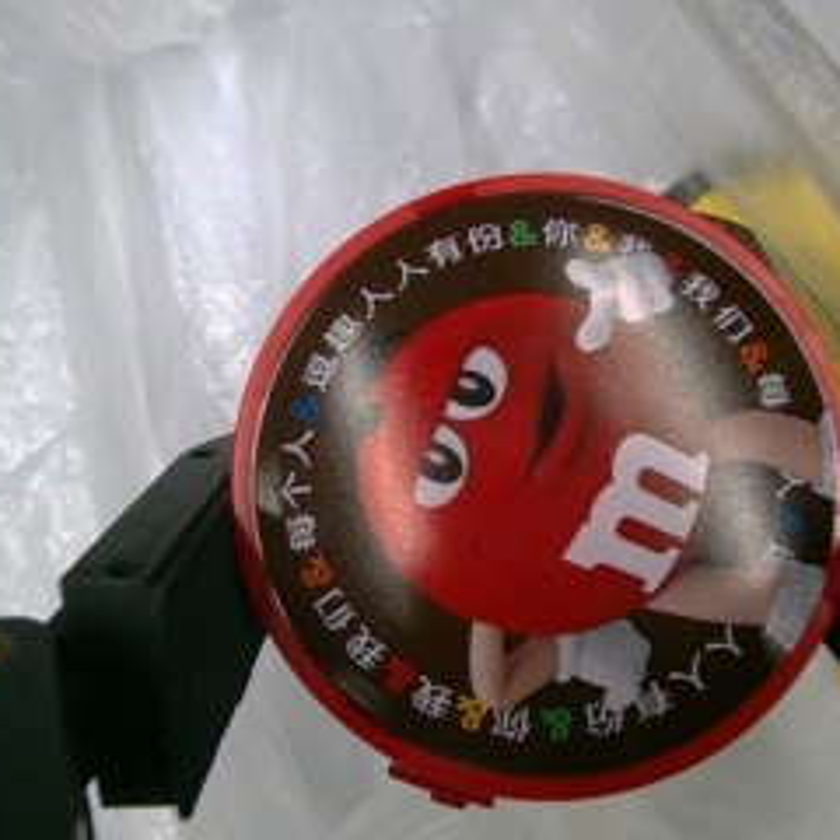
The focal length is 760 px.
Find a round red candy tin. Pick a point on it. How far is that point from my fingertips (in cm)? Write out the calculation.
Where the fingertips would meet: pixel (531, 464), depth ≈ 11.2 cm
Round red candy tin: pixel (547, 488), depth ≈ 7.7 cm
Forward = object depth − fingertip depth = 7.7 − 11.2 = -3.5 cm
Right of the fingertips ≈ -0.1 cm
Down from the fingertips ≈ 0.0 cm
Total distance = √(forward² + right² + down²) = √((-3.5)² + (-0.1)² + 0.0²) = 3.5 cm
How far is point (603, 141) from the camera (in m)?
0.212
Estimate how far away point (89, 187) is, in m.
0.199
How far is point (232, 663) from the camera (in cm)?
8.1
